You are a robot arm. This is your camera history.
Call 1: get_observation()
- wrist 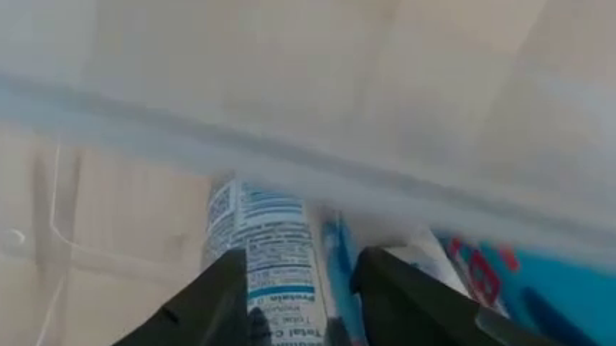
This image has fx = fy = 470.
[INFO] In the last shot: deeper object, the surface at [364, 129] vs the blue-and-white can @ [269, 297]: the surface at [364, 129]
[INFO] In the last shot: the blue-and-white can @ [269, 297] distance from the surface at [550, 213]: 161 mm
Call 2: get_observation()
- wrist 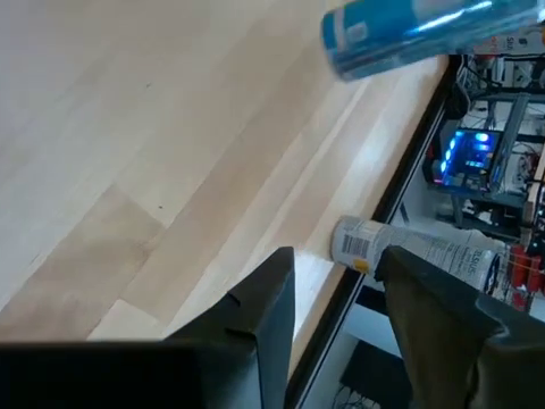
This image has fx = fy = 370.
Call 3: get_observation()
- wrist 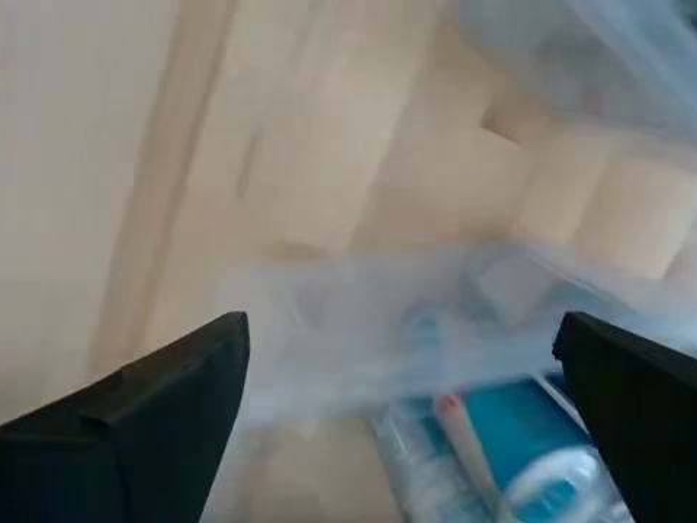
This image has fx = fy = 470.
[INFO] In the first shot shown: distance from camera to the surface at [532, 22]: 169 mm
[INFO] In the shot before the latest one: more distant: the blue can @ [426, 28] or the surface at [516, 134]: the surface at [516, 134]
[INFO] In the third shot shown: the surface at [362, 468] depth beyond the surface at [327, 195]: 72 mm
